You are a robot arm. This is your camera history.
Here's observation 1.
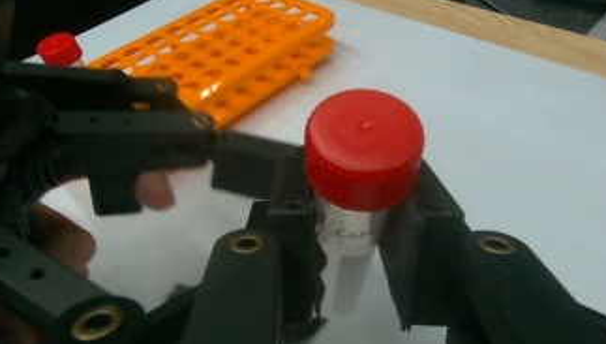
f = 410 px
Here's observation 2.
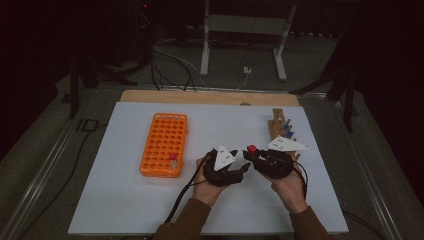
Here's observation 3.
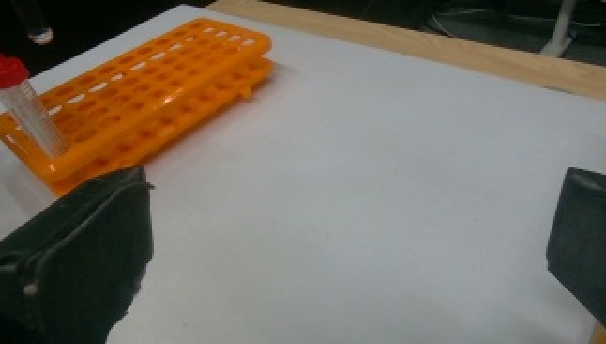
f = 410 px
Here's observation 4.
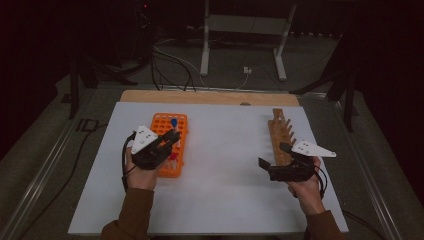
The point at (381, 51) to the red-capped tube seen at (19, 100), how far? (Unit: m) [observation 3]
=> About 0.344 meters, straight-line.
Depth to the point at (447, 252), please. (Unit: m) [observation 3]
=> Roughly 0.258 meters from the viewpoint.
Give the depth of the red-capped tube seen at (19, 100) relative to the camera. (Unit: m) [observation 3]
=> That's 0.270 meters.
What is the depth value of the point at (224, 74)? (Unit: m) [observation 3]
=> 0.378 meters.
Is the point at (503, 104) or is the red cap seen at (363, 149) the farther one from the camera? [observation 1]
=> The point at (503, 104) lies farther out.
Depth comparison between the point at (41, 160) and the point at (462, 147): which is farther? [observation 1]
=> The point at (462, 147).
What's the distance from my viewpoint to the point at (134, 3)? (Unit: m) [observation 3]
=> I'd say 1.161 meters.
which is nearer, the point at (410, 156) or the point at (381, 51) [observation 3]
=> The point at (410, 156) is closer to the camera.
